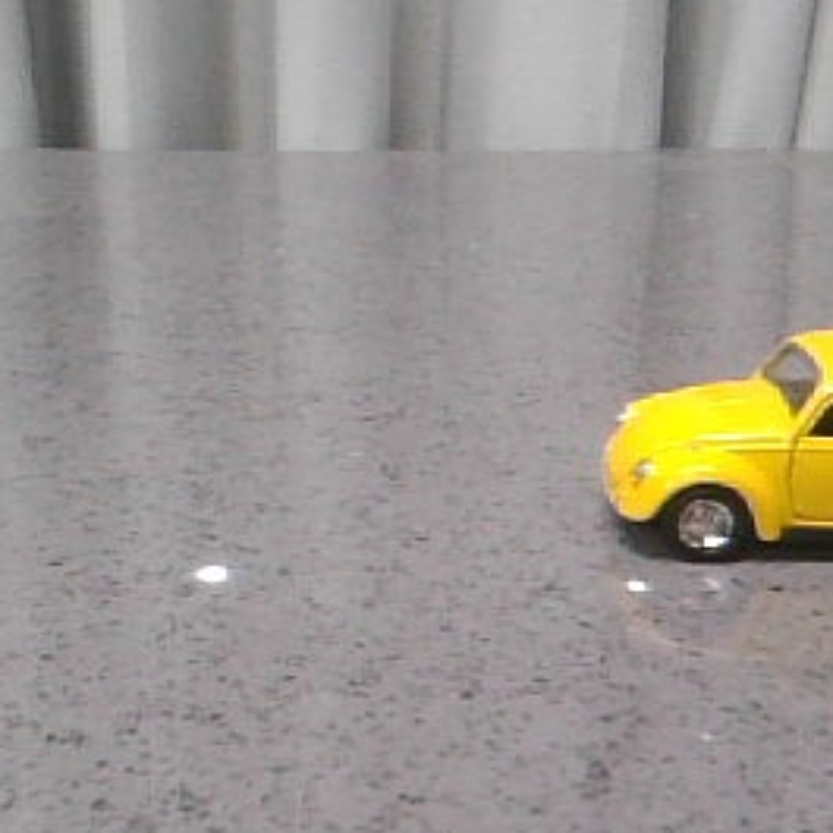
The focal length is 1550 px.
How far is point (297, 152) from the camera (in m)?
0.758
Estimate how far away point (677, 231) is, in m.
0.803
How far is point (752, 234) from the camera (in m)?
0.764
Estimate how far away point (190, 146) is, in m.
0.793
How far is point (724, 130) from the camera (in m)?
0.753
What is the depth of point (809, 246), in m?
0.768
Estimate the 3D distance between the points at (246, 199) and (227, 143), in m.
0.036
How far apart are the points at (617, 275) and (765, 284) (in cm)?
7.7
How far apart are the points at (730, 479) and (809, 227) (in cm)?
49.7
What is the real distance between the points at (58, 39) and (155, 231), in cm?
14.0
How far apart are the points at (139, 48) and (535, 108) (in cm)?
19.5
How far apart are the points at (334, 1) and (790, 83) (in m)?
0.222
